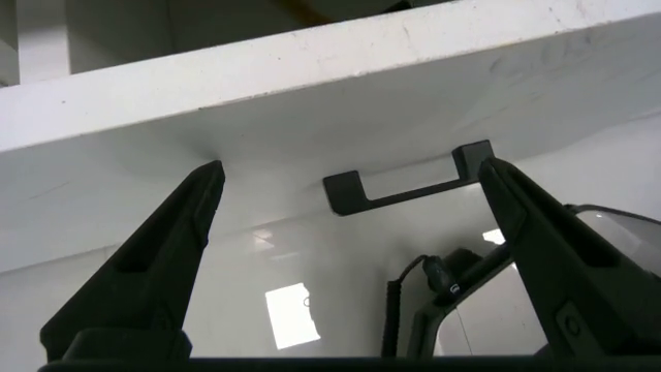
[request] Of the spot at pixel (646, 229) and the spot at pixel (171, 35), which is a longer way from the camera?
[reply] The spot at pixel (646, 229)
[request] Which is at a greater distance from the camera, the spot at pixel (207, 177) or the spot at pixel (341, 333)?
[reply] The spot at pixel (341, 333)
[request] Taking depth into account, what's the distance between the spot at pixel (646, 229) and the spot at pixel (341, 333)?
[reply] 17.7 inches
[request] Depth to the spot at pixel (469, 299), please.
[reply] 15.1 inches
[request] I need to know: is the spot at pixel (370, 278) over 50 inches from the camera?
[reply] Nope
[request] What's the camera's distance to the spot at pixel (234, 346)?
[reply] 21.8 inches
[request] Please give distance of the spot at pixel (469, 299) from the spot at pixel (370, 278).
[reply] 9.1 inches
